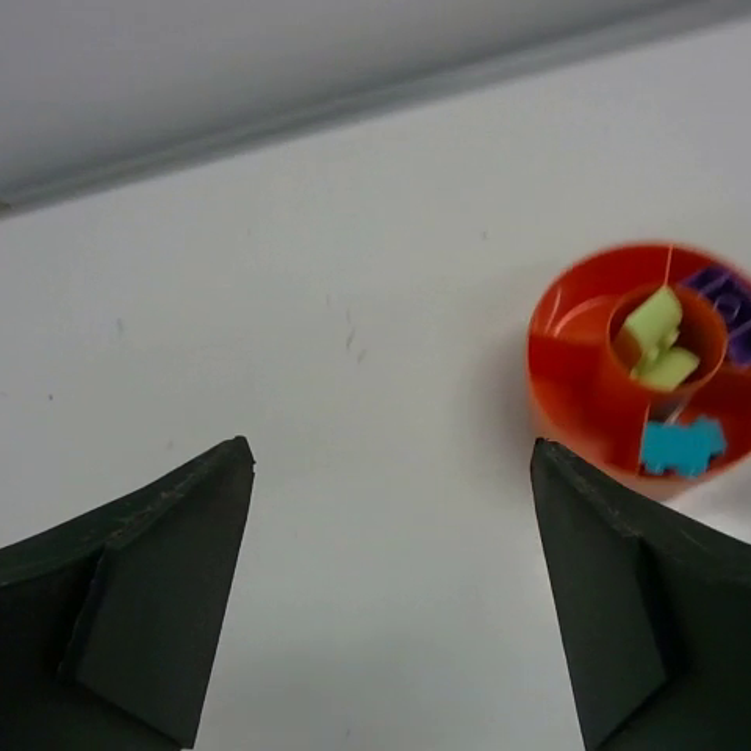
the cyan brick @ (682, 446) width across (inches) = 1.0
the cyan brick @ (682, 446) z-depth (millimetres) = 307
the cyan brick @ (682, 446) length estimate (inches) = 1.6
